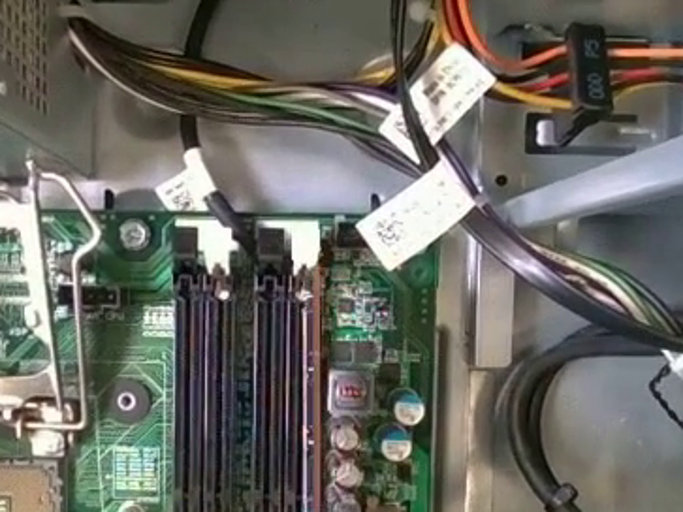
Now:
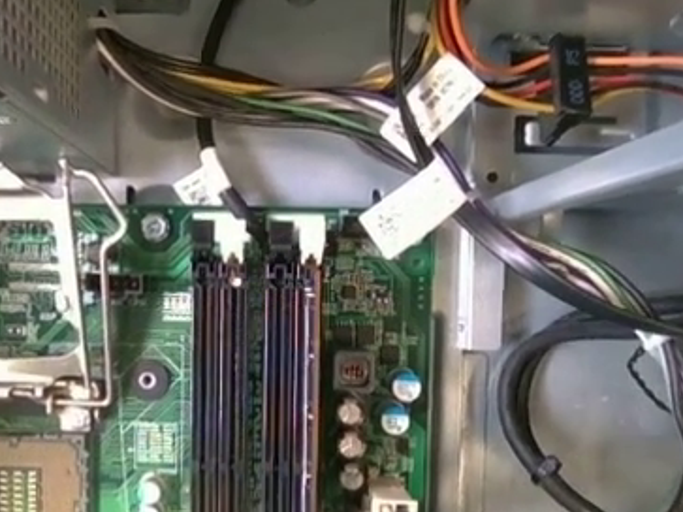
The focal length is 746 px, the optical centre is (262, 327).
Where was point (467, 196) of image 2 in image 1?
[475, 201]
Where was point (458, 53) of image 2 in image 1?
[465, 43]
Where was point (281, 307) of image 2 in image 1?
[271, 322]
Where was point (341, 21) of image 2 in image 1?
[337, 11]
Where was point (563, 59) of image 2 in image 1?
[581, 50]
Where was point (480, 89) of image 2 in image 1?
[491, 83]
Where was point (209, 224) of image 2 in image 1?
[192, 232]
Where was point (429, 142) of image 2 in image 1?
[434, 141]
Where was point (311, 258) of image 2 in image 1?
[304, 269]
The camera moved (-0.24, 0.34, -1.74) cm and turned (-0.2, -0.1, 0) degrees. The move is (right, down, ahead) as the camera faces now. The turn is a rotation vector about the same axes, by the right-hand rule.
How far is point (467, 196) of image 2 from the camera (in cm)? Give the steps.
Same point in image 1: (475, 201)
Lens distortion: small
Corrected for the turn = (475, 201) rotated by (0.2, 0.1, 0) degrees = (477, 198)
Parallax in x = 477 - 467 = 10 px
Pixels from centre = 477 - 262 = 215 px
Depth = (focal length * move right - pixels from centre * move ahead) / parallax = (746 * (-0.24) - 215 * (-1.74)) / 10 = (-179.04 - (-374.1)) / 10 = 195.06 / 10 = 19.5 cm
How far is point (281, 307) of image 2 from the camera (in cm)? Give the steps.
Same point in image 1: (271, 322)
Lens distortion: small
Corrected for the turn = (271, 322) rotated by (0.2, 0.1, 0) degrees = (272, 319)
Parallax in y = 319 - 307 = 12 px
Pixels from centre = 319 - 327 = -8 px
Depth = (focal length * move down - pixels from centre * move ahead) / parallax = (746 * 0.34 - (-8) * (-1.74)) / 12 = (253.64 - 13.92) / 12 = 239.72 / 12 = 20.0 cm
